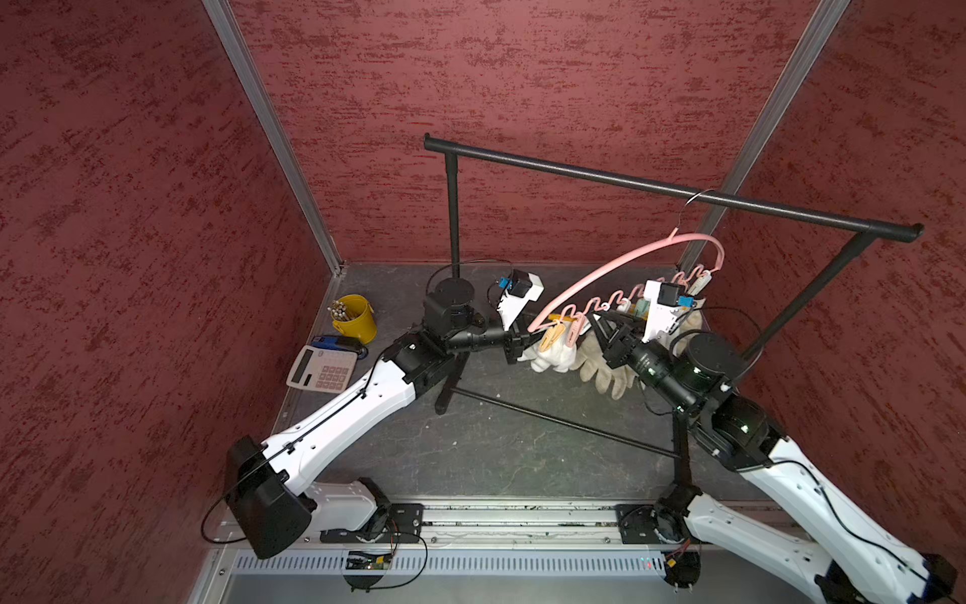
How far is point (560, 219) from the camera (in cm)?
110.9
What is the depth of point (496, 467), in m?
0.829
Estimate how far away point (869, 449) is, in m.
0.656
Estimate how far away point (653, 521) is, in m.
0.746
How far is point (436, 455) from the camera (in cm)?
84.7
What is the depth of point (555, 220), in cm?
111.7
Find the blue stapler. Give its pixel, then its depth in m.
(350, 345), 0.975 m
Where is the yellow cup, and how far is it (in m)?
(353, 316), 0.946 m
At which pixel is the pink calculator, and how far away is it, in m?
(328, 365), 0.963 m
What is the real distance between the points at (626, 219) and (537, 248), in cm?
28.7
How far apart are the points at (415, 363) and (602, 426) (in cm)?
57.8
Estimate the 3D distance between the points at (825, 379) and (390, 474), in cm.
94.3
